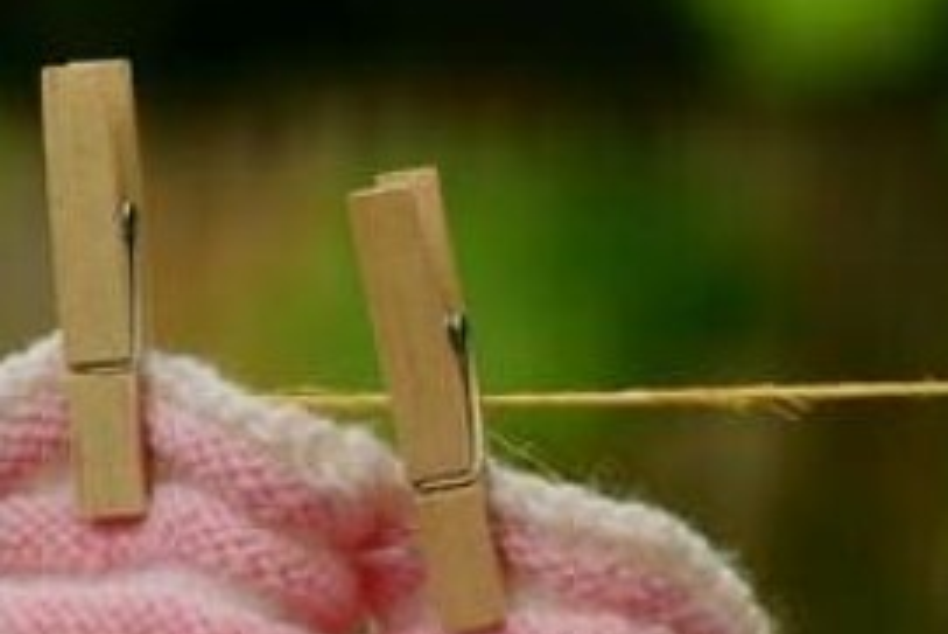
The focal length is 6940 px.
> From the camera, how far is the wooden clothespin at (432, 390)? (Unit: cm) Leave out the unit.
52.9
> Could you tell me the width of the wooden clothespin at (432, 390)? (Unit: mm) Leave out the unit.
7
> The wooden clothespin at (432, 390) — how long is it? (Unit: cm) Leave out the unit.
3.5
